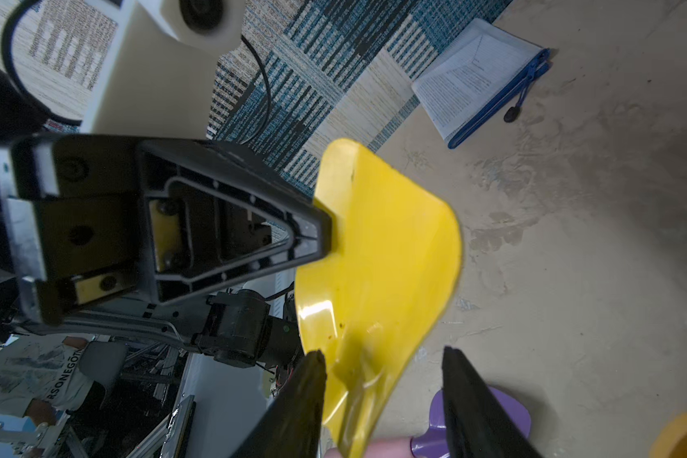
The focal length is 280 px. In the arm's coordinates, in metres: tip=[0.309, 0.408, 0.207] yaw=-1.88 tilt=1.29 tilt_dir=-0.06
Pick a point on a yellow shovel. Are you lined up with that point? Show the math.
Yellow shovel: pixel (373, 295)
Where the gripper would land if it went straight down: (382, 367)
Offset right in the image ≈ 0.010 m (measured parallel to the ground, though from here the point appears left of the landing spot)
Offset up in the image ≈ 0.016 m
Image right, in the arm's axes = (cos(yaw), sin(yaw)) = (cos(-1.88), sin(-1.88)) = (-0.304, -0.953)
Image up, in the arm's axes = (-sin(yaw), cos(yaw)) = (0.953, -0.304)
Move = offset right × image right + offset up × image up = 0.010 × (-0.304, -0.953) + 0.016 × (0.953, -0.304) = (0.012, -0.014) m
Goal = tip + move = (0.309, 0.408) + (0.012, -0.014) = (0.321, 0.394) m
Length of the move = √(0.012² + (-0.014)²) = 0.018 m
Lined up (within 0.02 m)? 0.018 < 0.02, so yes
